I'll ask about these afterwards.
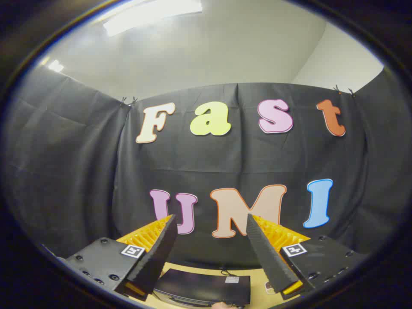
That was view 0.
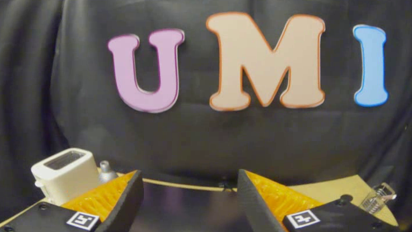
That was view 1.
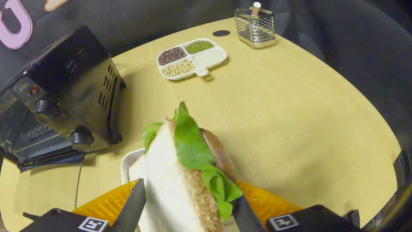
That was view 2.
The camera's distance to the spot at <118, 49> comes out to 21.6 inches.
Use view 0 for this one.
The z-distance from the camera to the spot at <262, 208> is 22.7 inches.
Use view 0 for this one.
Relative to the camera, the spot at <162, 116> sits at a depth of 33.1 inches.
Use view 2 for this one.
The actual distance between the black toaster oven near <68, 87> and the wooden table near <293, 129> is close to 12.4 inches.
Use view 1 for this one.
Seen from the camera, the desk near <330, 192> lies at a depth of 20.4 inches.
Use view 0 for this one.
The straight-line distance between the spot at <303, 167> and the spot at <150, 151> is 33.5 inches.
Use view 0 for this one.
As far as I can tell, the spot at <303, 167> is 22.5 inches from the camera.
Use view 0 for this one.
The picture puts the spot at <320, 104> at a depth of 24.0 inches.
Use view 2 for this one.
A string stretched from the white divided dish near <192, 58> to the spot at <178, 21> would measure 12.4 inches.
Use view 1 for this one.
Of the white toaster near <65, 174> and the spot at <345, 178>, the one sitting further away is the spot at <345, 178>.
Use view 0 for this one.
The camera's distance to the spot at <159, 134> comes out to 32.0 inches.
